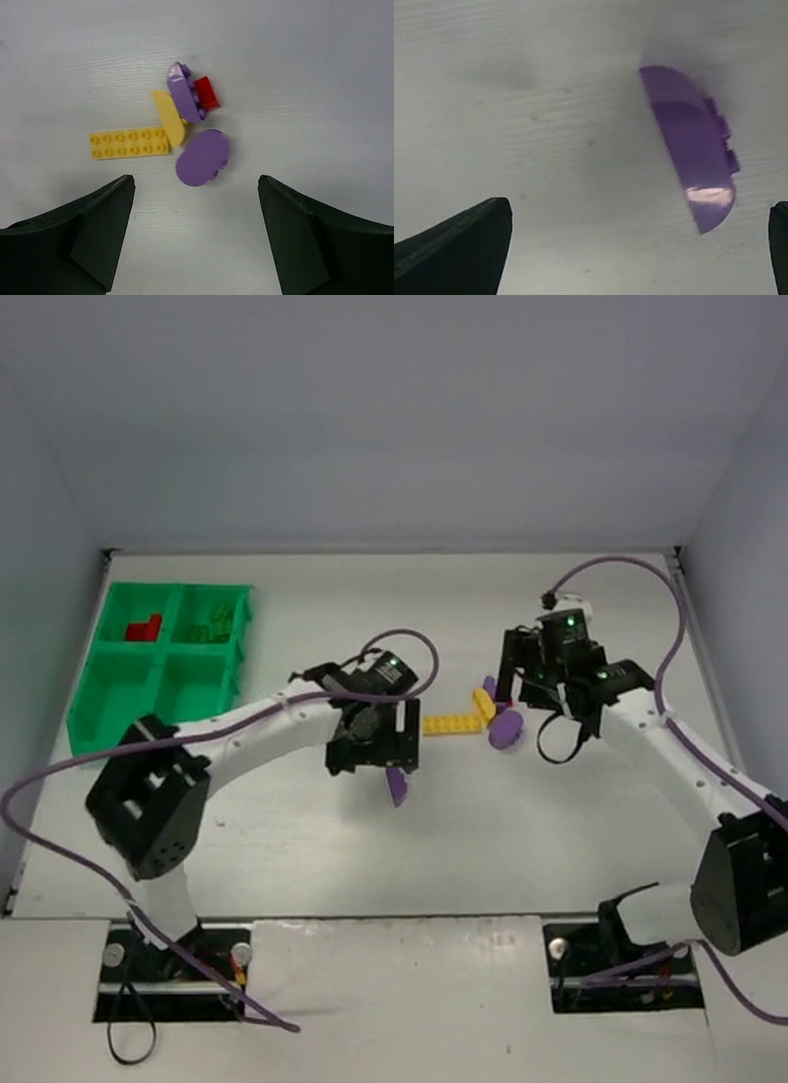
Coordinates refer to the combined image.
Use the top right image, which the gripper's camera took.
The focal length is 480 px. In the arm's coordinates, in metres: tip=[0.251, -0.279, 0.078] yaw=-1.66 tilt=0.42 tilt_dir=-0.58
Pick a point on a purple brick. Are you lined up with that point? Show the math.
Purple brick: pixel (693, 146)
Where the gripper would land: (614, 133)
Offset right in the image ≈ 0.027 m
Offset up in the image ≈ 0.002 m
Image right, in the arm's axes = (cos(yaw), sin(yaw)) = (cos(-1.66), sin(-1.66)) = (-0.089, -0.996)
Image up, in the arm's axes = (-sin(yaw), cos(yaw)) = (0.996, -0.089)
Move = offset right × image right + offset up × image up = 0.027 × (-0.089, -0.996) + 0.002 × (0.996, -0.089) = (0.000, -0.027) m
Target = tip + move = (0.251, -0.279) + (0.000, -0.027) = (0.251, -0.306) m
Length of the move = √(0.000² + (-0.027)²) = 0.027 m
Lined up (within 0.02 m)? 0.027 ≥ 0.02, so no
